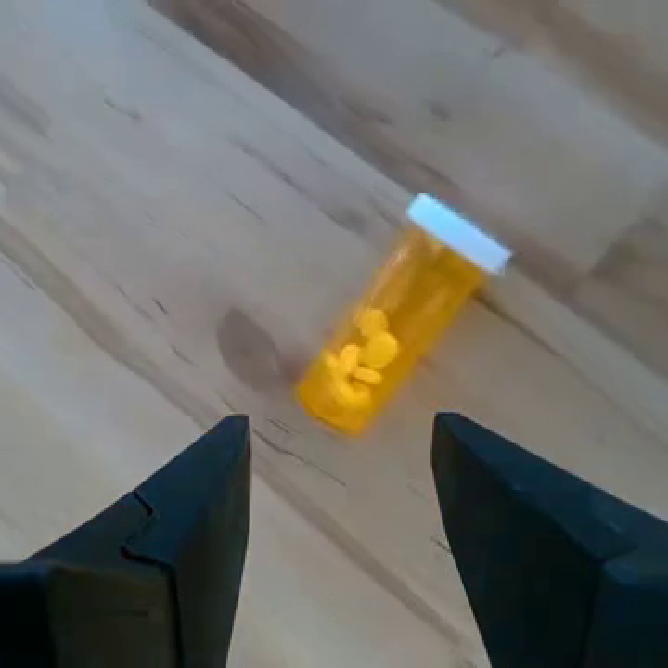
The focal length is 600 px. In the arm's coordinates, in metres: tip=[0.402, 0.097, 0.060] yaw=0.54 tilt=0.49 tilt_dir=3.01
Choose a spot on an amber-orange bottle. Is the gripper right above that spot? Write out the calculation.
Amber-orange bottle: pixel (383, 344)
Going straight down, the gripper lands at: (419, 387)
Gap right in the image ≈ -0.008 m
Gap up in the image ≈ 0.013 m
Image right, in the arm's axes = (cos(yaw), sin(yaw)) = (cos(0.54), sin(0.54)) = (0.858, 0.514)
Image up, in the arm's axes = (-sin(yaw), cos(yaw)) = (-0.514, 0.858)
Move = gap right × image right + gap up × image up = -0.008 × (0.858, 0.514) + 0.013 × (-0.514, 0.858) = (-0.014, 0.007) m
New position = tip + move = (0.402, 0.097) + (-0.014, 0.007) = (0.388, 0.104) m
Length of the move = √((-0.014)² + 0.007²) = 0.016 m
Lined up (within 0.02 m)? 0.016 < 0.02, so yes
